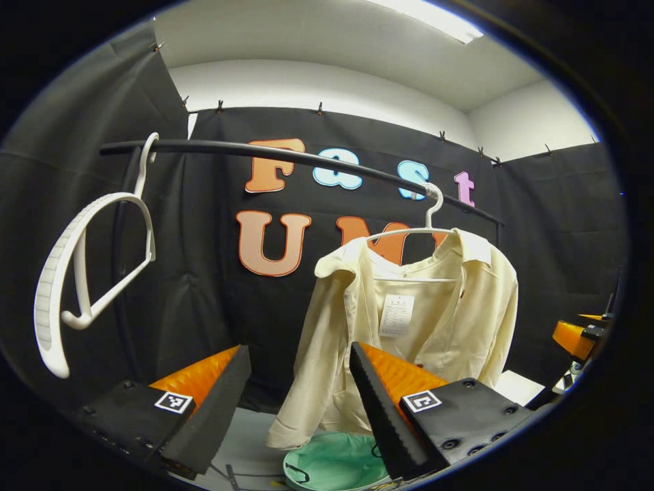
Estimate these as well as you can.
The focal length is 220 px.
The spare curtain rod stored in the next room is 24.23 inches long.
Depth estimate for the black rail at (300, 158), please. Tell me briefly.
Its depth is about 278 mm.

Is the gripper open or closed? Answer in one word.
Open

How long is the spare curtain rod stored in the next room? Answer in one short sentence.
The spare curtain rod is 24.23 inches long.

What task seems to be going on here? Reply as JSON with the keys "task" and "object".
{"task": "handling clothes on a hanging rail", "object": "garment on a hanger"}

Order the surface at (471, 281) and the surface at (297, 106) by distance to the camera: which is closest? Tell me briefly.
The surface at (471, 281) sits closer.

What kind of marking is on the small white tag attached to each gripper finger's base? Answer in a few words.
A black-and-white square marker

